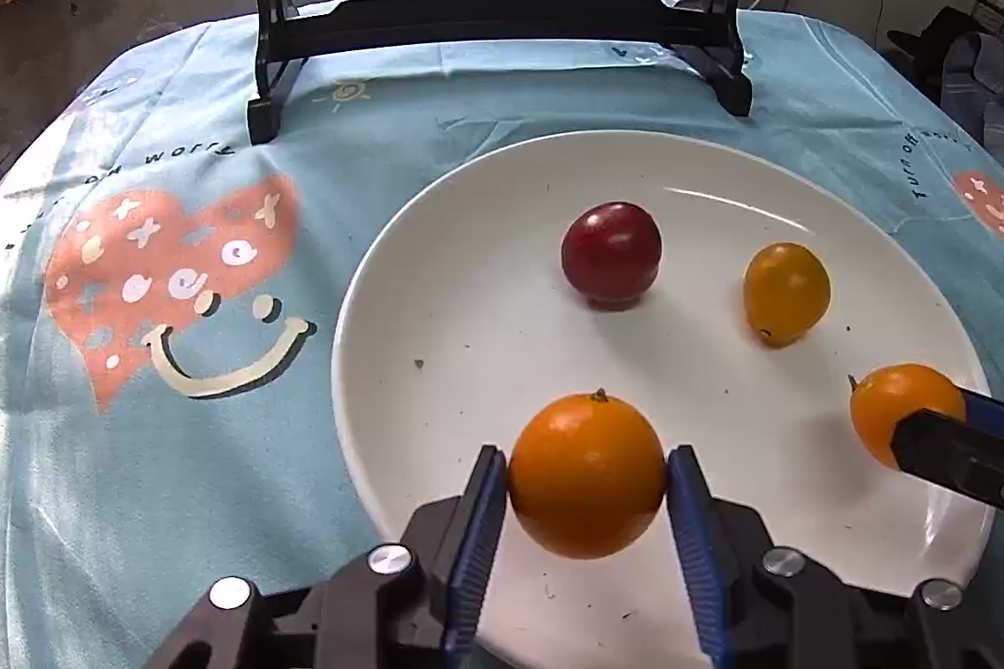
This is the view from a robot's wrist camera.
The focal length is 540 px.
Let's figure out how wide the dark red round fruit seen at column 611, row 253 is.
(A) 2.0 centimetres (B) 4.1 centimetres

B

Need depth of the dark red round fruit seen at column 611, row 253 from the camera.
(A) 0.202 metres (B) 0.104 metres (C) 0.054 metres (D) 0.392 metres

A

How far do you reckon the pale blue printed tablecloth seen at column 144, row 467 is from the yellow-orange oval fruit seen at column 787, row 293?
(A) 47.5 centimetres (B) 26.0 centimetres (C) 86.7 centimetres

B

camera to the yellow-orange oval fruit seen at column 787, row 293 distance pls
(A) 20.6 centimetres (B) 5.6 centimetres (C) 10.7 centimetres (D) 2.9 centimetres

A

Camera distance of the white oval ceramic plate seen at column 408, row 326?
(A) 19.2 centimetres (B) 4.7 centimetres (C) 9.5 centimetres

A

